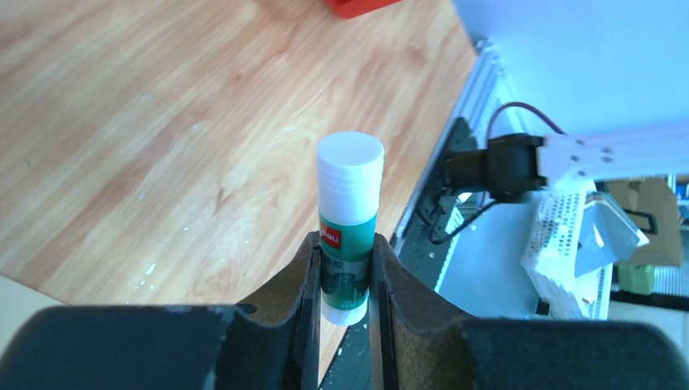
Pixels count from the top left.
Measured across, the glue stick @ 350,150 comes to 0.02 meters.
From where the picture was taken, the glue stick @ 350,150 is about 0.10 meters away.
